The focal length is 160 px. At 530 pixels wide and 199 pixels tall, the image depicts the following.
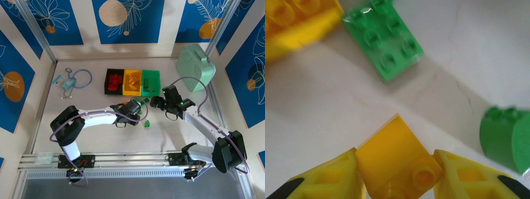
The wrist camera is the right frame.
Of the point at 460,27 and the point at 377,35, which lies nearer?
the point at 377,35

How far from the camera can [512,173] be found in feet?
0.439

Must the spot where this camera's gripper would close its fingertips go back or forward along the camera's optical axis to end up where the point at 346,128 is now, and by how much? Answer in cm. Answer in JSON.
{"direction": "forward", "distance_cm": 2.2}

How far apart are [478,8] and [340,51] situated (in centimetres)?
11.5

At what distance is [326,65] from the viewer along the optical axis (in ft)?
0.376

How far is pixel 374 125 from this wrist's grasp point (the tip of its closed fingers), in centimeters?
3.5

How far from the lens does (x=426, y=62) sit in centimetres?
12.5

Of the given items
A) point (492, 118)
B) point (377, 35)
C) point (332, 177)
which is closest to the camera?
point (332, 177)

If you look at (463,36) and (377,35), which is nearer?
(377,35)

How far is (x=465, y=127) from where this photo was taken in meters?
0.128

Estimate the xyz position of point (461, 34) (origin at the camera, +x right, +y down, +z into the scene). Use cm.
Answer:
(5.1, -5.2, 12.9)

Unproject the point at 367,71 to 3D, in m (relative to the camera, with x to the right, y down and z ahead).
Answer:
(-0.022, -0.020, 0.118)

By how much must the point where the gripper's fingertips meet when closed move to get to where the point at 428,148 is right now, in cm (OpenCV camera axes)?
(2.2, 0.3, 3.0)

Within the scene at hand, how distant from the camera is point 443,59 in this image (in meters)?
0.127

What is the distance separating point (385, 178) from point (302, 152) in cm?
7.2

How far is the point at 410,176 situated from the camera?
73mm

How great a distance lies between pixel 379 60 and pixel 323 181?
69mm

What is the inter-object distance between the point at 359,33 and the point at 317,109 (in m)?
0.059

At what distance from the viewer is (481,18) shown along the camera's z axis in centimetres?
13.2

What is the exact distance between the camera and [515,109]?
0.347 feet

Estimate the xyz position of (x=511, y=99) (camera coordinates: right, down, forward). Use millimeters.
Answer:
(95, 0, 134)

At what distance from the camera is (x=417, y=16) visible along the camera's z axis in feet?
0.407

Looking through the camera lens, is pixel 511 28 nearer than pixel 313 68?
No

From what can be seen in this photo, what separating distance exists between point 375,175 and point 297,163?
0.232 feet

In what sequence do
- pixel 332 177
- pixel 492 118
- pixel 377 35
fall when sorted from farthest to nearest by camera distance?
pixel 492 118, pixel 377 35, pixel 332 177

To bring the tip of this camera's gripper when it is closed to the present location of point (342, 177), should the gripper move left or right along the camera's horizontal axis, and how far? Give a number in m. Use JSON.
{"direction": "left", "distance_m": 0.023}

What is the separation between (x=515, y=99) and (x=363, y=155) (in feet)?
0.428
